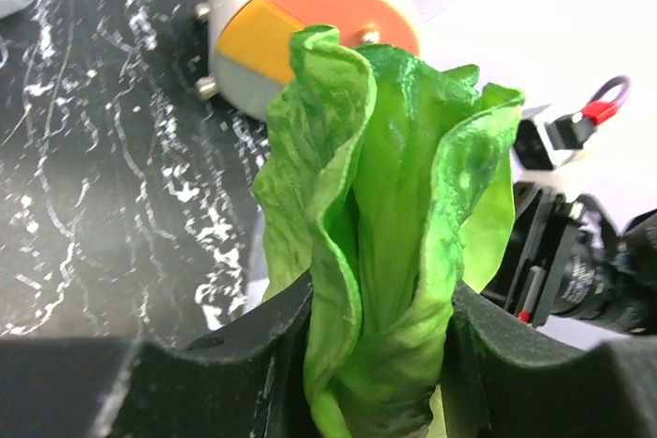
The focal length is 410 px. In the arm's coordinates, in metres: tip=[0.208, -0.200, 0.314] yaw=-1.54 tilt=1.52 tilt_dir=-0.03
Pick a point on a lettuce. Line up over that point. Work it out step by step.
Lettuce: pixel (381, 186)
Where the gripper would land: (80, 385)
Gap right in the picture ≈ -0.053 m, after correcting for the viewing angle (in raw pixels, the point is right of the landing spot)
Gap up in the picture ≈ -0.018 m, after correcting for the viewing angle (in raw pixels, the point is above the landing spot)
Picture right, in the arm's axes = (cos(yaw), sin(yaw)) = (cos(-1.54), sin(-1.54)) = (0.031, -1.000)
Picture up, in the arm's axes = (-sin(yaw), cos(yaw)) = (1.000, 0.031)
Move = gap right × picture right + gap up × picture up = -0.053 × (0.031, -1.000) + (-0.018) × (1.000, 0.031) = (-0.020, 0.052) m
New position = tip + move = (0.208, -0.200) + (-0.020, 0.052) = (0.188, -0.148) m
Length of the move = √((-0.020)² + 0.052²) = 0.056 m
Lined up before the move (within 0.02 m)? 0.056 ≥ 0.02, so no
